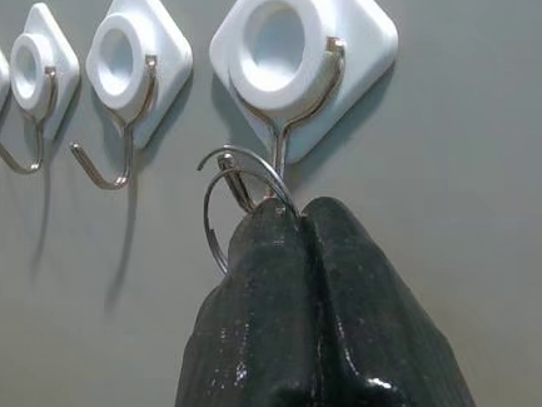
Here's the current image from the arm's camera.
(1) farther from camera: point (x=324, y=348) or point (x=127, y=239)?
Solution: point (x=127, y=239)
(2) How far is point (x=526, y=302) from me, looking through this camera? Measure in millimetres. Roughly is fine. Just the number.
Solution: 97
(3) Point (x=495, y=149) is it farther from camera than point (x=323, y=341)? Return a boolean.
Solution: true
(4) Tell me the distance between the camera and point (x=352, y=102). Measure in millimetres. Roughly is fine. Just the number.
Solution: 113
